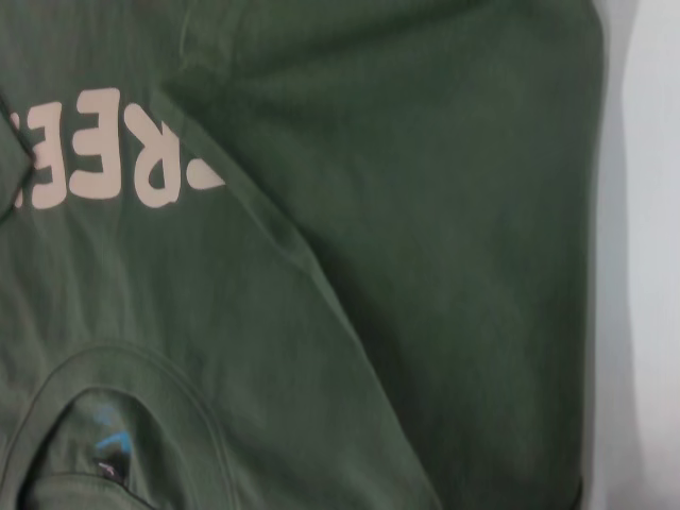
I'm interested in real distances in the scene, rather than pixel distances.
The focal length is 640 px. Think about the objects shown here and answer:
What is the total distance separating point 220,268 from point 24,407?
16.3 centimetres

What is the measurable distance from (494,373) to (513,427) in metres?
0.018

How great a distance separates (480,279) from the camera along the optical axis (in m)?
0.214

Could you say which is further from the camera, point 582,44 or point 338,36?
point 338,36

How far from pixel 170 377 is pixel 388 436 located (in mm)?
114

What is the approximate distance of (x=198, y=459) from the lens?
283mm

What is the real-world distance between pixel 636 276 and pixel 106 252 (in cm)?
24.2

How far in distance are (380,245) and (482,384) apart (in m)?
0.061

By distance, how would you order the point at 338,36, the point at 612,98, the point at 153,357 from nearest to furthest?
the point at 612,98
the point at 338,36
the point at 153,357

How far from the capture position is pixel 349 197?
0.244 metres

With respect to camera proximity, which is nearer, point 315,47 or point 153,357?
point 315,47

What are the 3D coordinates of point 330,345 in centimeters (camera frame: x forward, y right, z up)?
(24.8, -0.6, -3.4)

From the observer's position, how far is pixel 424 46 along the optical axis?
22.6 centimetres

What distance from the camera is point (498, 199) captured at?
0.691ft

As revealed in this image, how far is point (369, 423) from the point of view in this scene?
237 mm

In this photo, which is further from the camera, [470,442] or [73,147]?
[73,147]

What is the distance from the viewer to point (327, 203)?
0.249 meters

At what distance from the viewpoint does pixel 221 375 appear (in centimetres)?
27.8

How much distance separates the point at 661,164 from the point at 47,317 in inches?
11.95

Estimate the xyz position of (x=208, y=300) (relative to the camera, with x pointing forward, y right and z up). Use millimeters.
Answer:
(283, -61, -19)

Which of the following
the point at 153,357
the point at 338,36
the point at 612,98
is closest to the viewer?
the point at 612,98

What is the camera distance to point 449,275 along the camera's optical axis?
21.9cm

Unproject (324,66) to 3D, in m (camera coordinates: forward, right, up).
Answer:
(0.250, -0.008, 0.074)
